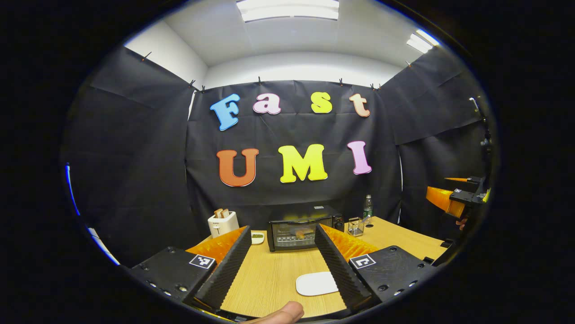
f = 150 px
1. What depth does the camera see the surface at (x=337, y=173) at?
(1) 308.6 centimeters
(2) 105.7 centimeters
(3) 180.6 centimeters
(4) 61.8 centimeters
2
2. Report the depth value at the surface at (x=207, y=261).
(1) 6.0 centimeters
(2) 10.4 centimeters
1
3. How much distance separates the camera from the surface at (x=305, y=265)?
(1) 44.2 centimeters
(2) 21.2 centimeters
1
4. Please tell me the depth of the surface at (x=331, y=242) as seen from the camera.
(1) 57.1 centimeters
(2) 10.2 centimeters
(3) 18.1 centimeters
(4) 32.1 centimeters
2
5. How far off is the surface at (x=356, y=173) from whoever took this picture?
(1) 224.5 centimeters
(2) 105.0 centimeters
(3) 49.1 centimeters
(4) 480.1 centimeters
2
